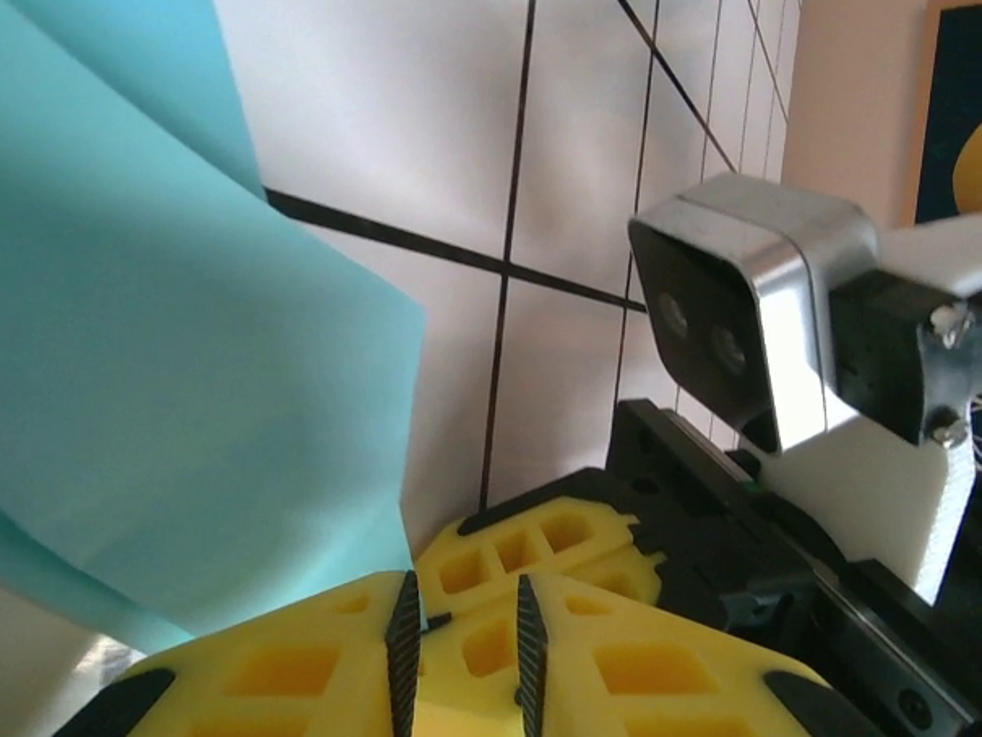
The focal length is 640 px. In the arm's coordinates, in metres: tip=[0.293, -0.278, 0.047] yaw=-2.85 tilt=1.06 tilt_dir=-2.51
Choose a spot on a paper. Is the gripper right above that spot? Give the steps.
Paper: at (138, 348)
Spot straight below the gripper: (283, 542)
Offset right in the picture ≈ -0.023 m
Offset up in the picture ≈ 0.037 m
Picture right, in the arm's axes = (cos(yaw), sin(yaw)) = (cos(-2.85), sin(-2.85)) = (-0.958, -0.287)
Picture up, in the arm's axes = (-sin(yaw), cos(yaw)) = (0.287, -0.958)
Move = offset right × picture right + offset up × picture up = -0.023 × (-0.958, -0.287) + 0.037 × (0.287, -0.958) = (0.033, -0.029) m
Goal = tip + move = (0.293, -0.278) + (0.033, -0.029) = (0.326, -0.307) m
Distance to move = √(0.033² + (-0.029)²) = 0.044 m
Lined up (within 0.02 m)? 0.044 ≥ 0.02, so no
